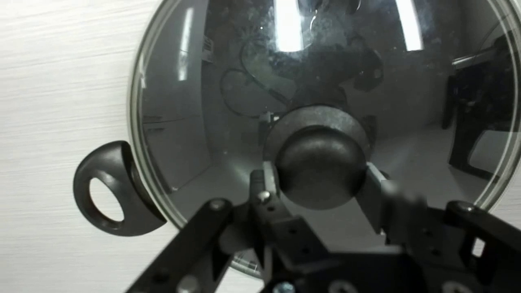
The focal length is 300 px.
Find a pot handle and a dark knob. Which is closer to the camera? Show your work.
Pot handle: at (134, 200), depth ≈ 24.5 cm
Dark knob: at (321, 143), depth ≈ 15.3 cm
Compare the depths: 15.3 < 24.5
Closer: dark knob
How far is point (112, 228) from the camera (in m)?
0.259
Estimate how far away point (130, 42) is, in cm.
29.7
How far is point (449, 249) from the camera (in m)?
0.090
